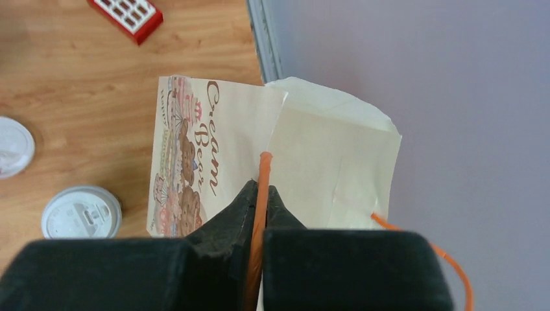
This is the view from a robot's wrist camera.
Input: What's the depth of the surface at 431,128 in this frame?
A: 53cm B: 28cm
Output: B
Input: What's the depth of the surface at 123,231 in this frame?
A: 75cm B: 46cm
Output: B
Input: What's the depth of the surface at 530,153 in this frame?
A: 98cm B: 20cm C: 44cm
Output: B
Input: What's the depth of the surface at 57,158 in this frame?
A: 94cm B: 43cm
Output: B
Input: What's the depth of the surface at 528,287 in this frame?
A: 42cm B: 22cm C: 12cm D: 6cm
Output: B
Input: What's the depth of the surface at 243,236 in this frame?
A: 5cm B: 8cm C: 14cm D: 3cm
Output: B
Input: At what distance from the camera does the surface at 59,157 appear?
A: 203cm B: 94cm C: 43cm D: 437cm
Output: C
